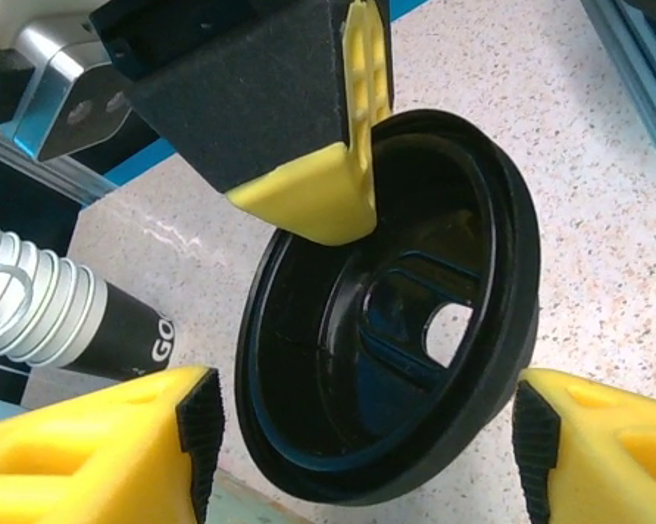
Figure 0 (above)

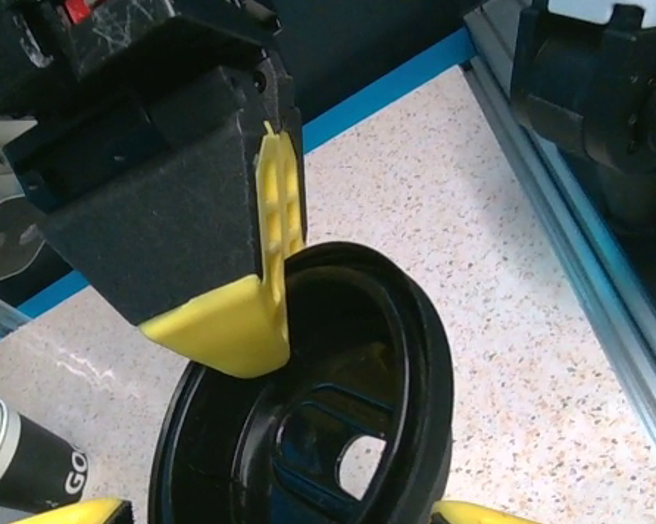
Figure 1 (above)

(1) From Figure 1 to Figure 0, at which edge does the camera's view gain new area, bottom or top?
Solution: bottom
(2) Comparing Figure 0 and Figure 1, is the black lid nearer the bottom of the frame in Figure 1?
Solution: yes
